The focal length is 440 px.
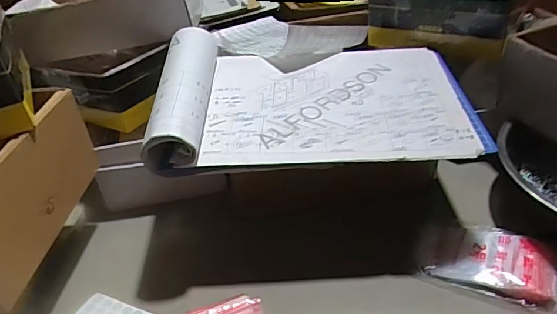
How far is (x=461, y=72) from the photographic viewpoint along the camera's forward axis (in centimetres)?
65.4

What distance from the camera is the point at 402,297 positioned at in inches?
16.85

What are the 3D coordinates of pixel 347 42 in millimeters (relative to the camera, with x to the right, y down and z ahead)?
(94, -155, 604)

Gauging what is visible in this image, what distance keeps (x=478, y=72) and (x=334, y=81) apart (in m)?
0.250

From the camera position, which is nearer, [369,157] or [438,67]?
[369,157]

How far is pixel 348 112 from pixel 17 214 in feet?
1.075

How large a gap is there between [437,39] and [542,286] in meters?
0.336

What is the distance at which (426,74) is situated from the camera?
537 millimetres

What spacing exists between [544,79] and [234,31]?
451 millimetres

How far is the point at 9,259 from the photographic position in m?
0.368

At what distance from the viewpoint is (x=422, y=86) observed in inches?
20.28

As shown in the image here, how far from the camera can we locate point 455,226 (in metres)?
0.498

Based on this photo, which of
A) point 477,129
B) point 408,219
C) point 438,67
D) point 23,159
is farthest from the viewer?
point 438,67

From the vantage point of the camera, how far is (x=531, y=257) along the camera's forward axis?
43.7 centimetres

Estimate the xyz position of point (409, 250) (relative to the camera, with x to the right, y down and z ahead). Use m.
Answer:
(0.138, 0.099, 0.468)

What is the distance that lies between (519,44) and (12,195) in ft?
1.805

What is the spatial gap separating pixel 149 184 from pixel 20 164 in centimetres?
18.5

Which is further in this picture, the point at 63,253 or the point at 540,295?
the point at 63,253

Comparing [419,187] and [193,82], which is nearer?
[193,82]

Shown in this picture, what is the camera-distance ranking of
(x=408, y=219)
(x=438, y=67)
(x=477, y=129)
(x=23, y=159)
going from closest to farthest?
(x=23, y=159)
(x=477, y=129)
(x=408, y=219)
(x=438, y=67)

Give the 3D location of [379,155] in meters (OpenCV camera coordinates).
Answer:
(0.095, -0.001, 0.420)

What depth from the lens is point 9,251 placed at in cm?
36.8

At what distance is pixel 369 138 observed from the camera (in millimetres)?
440
